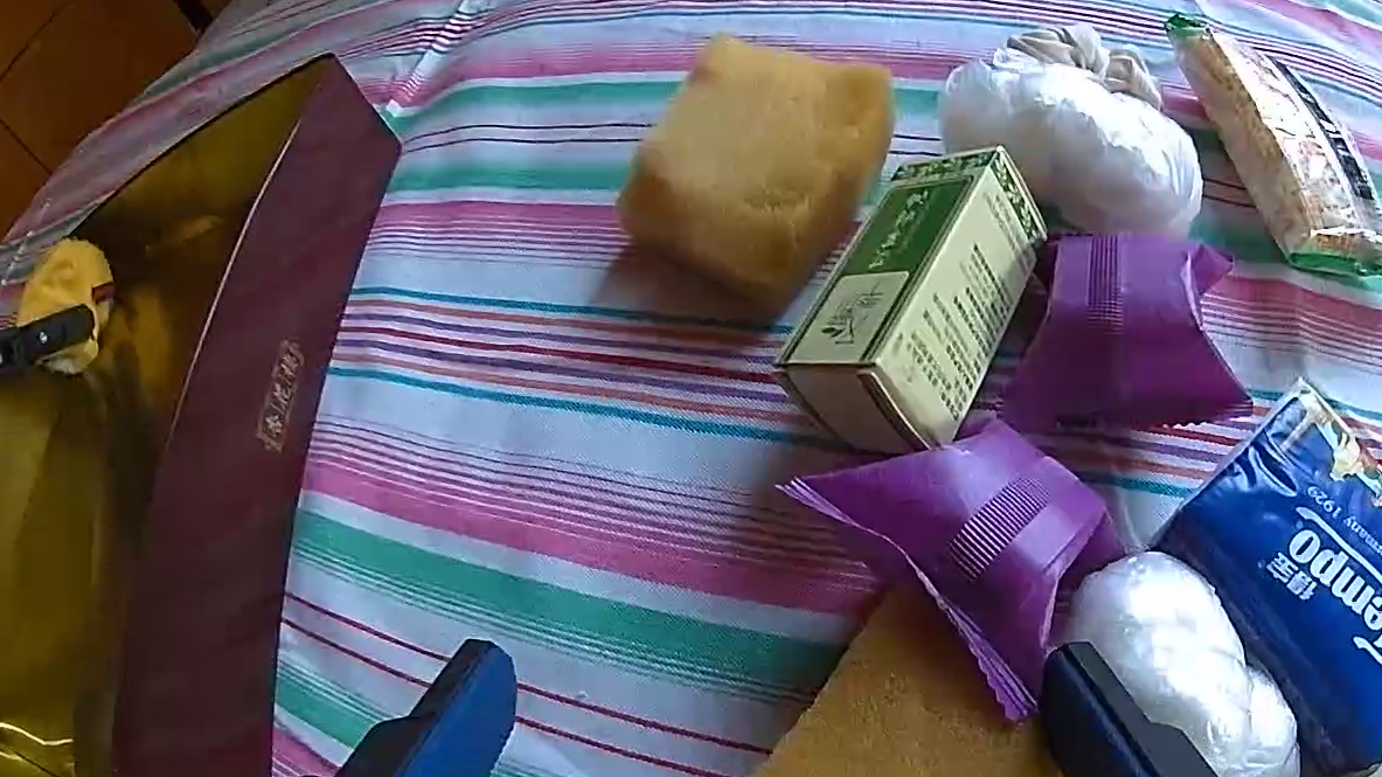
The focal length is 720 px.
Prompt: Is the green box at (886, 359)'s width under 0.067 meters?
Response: yes

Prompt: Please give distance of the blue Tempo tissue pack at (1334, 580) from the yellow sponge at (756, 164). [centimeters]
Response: about 16.5 centimeters

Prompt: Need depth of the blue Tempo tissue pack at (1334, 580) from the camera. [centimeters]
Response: about 10.6 centimeters

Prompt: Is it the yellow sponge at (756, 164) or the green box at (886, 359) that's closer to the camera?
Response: the green box

